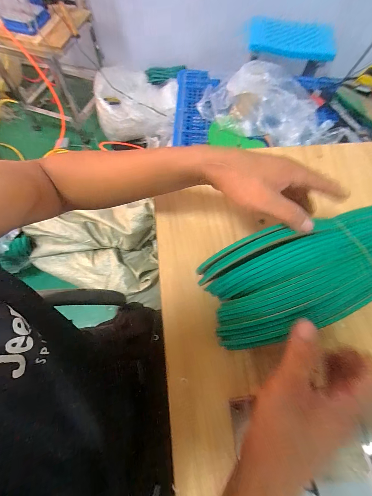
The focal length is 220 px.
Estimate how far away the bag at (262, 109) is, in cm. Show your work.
Endpoints: (220, 83), (343, 136)
Actual size ≈ 43.6 cm
Size in the image = √((343 - 220)² + (136 - 83)²) = 134 px
Depth = focal length × actual size / size in the image = 220 × 43.6 / 134 = 71.6 cm
